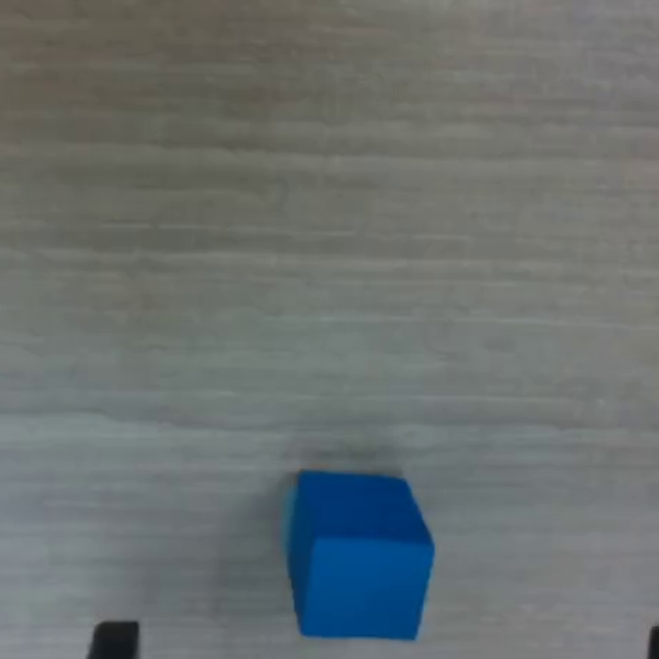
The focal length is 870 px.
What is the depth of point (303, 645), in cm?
22.0
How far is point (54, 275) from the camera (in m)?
0.178
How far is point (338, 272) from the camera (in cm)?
18.0
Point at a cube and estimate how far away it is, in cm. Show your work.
Location: (360, 548)
Edge pixels: (357, 636), (362, 474)
Size in pixels = √((362 − 357)² + (636 − 474)²) = 162 px
True size ≈ 3.5 cm
Depth = focal length × true size ÷ size in pixels = 870 × 3.5 ÷ 162 = 18.8 cm
